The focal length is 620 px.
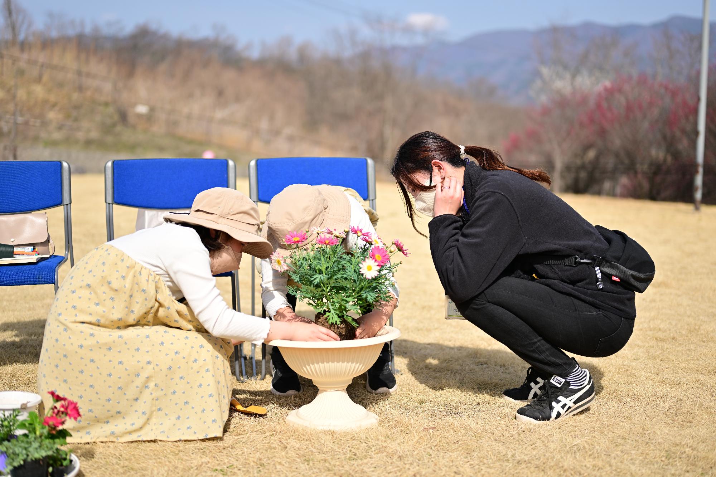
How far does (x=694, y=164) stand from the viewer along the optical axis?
12953mm

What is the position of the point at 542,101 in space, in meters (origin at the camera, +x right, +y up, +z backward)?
(6.25, 4.65, -21.09)

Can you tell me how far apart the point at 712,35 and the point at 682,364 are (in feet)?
56.1

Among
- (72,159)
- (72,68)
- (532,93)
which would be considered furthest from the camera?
(532,93)

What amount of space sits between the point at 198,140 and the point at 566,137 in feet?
37.4

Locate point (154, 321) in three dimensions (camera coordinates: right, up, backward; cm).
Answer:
(-78, -32, -238)

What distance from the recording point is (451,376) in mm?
3287

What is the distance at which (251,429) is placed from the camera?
8.09 feet

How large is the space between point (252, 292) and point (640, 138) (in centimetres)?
1525

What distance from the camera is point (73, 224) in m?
7.85

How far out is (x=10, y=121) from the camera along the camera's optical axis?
13984mm

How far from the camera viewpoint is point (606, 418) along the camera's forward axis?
8.42 feet

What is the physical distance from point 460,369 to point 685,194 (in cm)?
1381

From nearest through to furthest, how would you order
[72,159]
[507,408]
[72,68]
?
[507,408], [72,159], [72,68]

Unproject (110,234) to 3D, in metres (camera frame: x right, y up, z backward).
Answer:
(-1.37, 0.02, -3.43)

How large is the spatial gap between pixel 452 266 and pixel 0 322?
3.07 m

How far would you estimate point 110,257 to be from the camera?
7.41ft

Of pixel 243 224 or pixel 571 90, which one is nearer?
pixel 243 224

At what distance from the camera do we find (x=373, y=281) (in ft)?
8.01

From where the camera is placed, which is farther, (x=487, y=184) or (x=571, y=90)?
(x=571, y=90)

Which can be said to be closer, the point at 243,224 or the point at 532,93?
the point at 243,224

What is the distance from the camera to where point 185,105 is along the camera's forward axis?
21156mm

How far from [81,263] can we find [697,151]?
38.6ft
